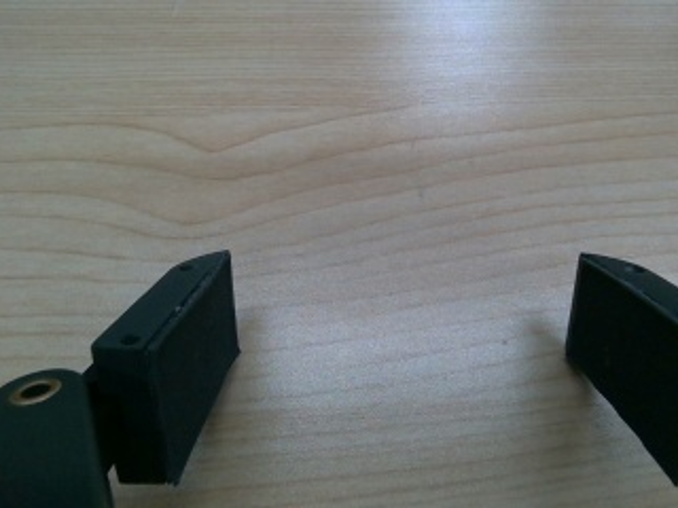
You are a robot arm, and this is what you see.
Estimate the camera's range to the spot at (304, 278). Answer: 11.6 cm
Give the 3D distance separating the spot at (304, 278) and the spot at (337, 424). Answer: 3.6 cm
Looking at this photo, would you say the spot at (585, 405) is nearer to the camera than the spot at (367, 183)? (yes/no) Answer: yes
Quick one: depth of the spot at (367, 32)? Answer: 16.0 cm
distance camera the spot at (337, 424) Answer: 9.8 cm
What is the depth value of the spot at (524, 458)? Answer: 9.3 cm
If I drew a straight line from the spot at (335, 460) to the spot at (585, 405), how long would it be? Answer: 5.5 cm
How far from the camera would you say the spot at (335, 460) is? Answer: 9.5 cm
